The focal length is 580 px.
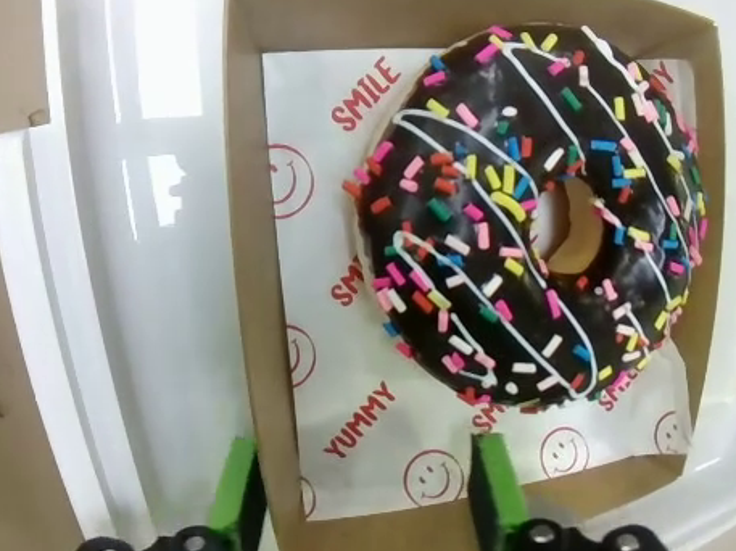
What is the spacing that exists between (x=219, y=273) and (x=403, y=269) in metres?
0.047

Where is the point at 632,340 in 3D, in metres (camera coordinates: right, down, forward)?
(0.064, 0.016, 0.130)

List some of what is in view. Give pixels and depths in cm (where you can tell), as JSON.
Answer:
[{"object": "donut", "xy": [538, 216]}, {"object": "brown cardboard holder", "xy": [253, 207], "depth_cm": 11.9}]

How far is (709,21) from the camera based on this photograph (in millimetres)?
126

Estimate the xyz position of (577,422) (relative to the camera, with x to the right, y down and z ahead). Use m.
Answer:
(0.067, 0.046, 0.172)

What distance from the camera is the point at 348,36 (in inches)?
5.03

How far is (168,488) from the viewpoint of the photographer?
0.142 metres

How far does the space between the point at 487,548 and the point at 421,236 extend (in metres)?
0.066

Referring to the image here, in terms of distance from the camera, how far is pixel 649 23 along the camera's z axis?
0.423ft

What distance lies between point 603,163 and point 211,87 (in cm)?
9.1

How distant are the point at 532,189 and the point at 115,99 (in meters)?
0.094

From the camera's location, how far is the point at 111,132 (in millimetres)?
120

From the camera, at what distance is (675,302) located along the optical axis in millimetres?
133

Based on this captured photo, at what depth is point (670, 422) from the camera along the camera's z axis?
0.165m

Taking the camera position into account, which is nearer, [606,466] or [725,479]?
[606,466]

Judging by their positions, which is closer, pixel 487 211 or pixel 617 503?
pixel 487 211

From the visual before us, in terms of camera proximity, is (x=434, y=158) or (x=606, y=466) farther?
(x=606, y=466)

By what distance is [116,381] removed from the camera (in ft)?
0.404
